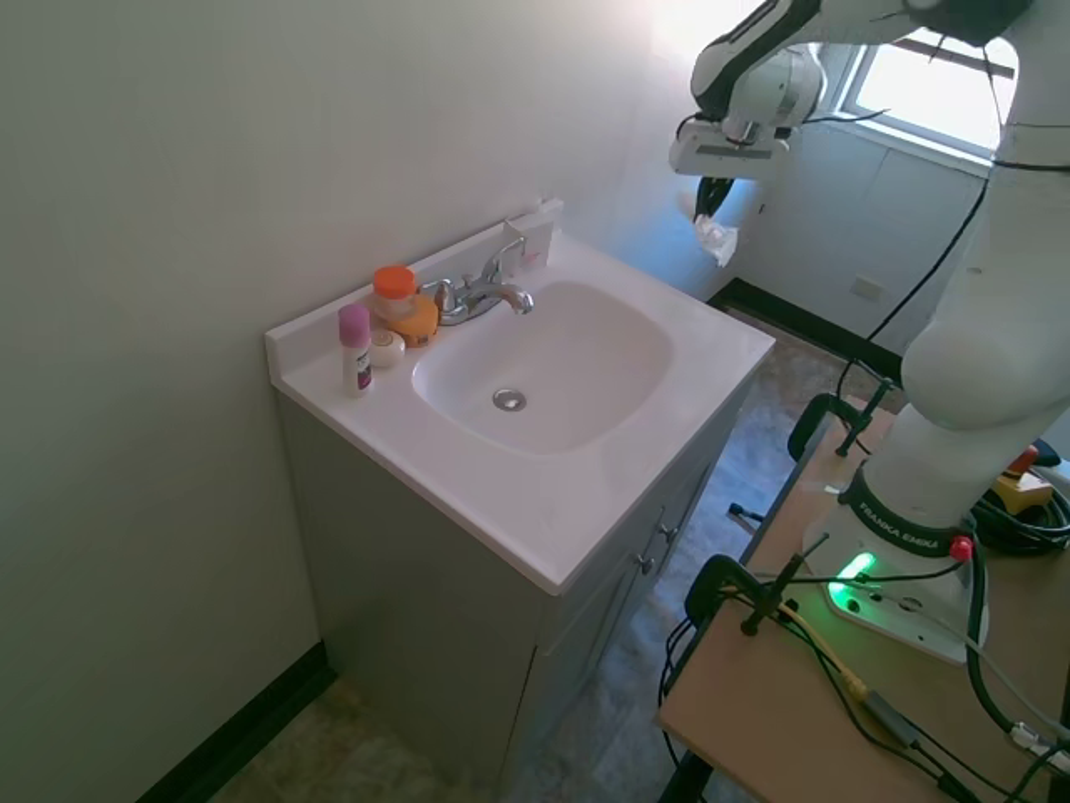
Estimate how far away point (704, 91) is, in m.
0.880
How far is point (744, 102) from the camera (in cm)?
88.1
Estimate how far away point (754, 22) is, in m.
0.787
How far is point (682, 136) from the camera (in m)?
1.026
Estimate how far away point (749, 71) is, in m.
0.824
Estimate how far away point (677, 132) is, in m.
1.027
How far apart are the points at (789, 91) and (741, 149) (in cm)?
18.6
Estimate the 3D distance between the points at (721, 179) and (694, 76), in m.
0.237
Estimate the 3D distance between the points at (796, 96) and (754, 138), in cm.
14.1
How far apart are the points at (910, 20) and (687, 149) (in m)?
0.391
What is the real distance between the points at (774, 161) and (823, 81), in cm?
20.9
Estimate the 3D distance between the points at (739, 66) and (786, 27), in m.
0.083
